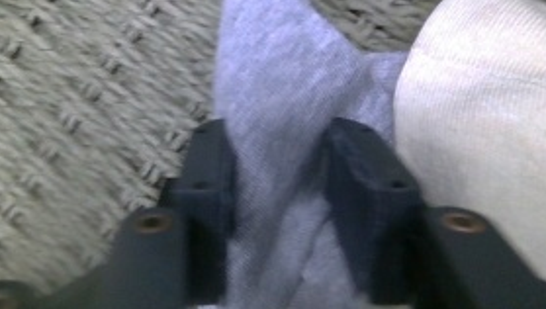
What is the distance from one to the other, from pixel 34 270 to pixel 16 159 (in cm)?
3.3

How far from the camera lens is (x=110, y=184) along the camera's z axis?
4.63 inches

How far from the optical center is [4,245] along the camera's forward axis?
119 millimetres

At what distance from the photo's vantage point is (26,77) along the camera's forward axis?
0.117 m

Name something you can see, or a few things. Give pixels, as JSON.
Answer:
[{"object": "pale blue sock", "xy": [273, 79]}, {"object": "white sock", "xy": [513, 149]}]

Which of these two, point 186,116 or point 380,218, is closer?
point 380,218

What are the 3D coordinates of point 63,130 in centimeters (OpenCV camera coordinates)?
(-6.0, -0.7, 11.7)

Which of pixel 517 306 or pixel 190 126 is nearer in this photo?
pixel 517 306

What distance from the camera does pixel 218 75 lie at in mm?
96

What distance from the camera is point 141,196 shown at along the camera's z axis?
11.7 cm

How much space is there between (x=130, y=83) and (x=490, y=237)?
94 mm

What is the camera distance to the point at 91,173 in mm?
118

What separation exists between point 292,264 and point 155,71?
0.208 feet

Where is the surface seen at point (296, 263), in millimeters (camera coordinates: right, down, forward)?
(5, 24, 97)

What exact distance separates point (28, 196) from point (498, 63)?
0.124 meters

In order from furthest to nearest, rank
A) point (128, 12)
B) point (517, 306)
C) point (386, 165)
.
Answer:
1. point (128, 12)
2. point (386, 165)
3. point (517, 306)

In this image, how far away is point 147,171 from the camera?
0.117m

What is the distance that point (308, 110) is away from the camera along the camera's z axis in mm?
95
